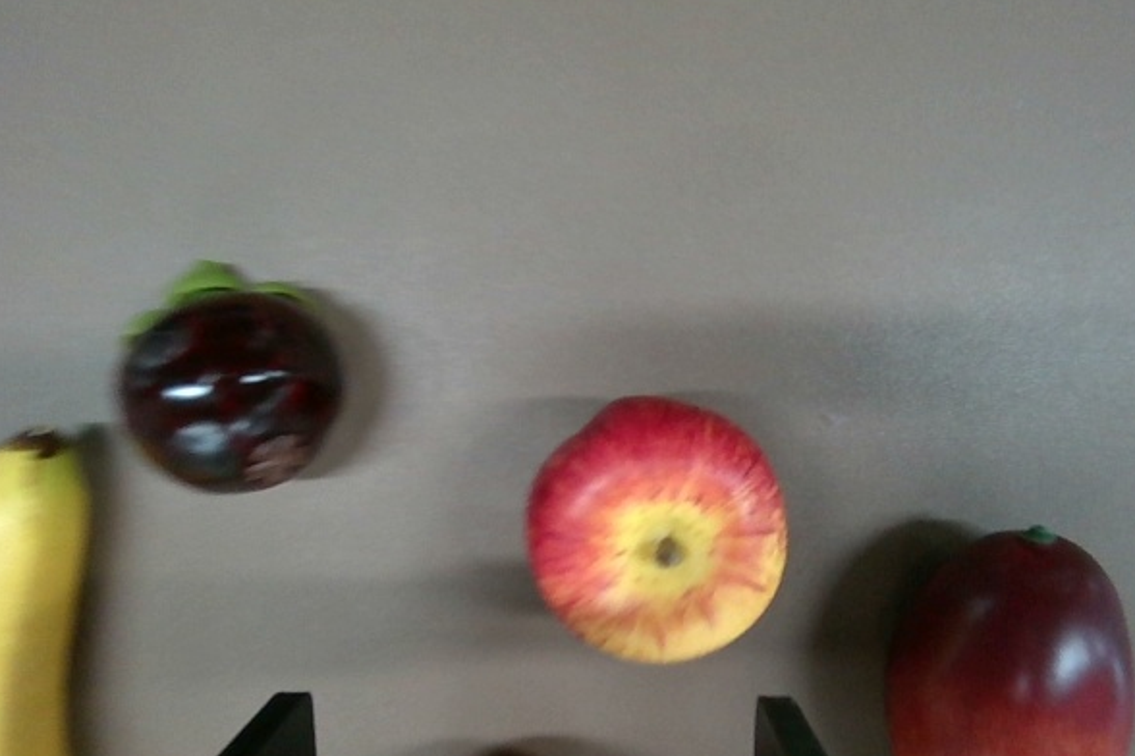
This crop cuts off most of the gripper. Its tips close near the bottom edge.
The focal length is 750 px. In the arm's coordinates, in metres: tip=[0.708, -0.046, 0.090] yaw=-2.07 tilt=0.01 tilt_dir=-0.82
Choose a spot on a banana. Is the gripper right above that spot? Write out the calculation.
Banana: pixel (18, 637)
Going straight down, the gripper lands at: (550, 615)
Error right in the picture ≈ -0.162 m
Error up in the picture ≈ 0.004 m
Picture right, in the arm's axes = (cos(yaw), sin(yaw)) = (cos(-2.07), sin(-2.07)) = (-0.479, -0.878)
Picture up, in the arm's axes = (-sin(yaw), cos(yaw)) = (0.878, -0.479)
Move = error right · picture right + error up · picture up = -0.162 · (-0.479, -0.878) + 0.004 · (0.878, -0.479) = (0.081, 0.140) m
New position = tip + move = (0.708, -0.046) + (0.081, 0.140) = (0.789, 0.094) m
Length of the move = √(0.081² + 0.140²) = 0.162 m
Lined up (within 0.02 m)? 0.162 ≥ 0.02, so no
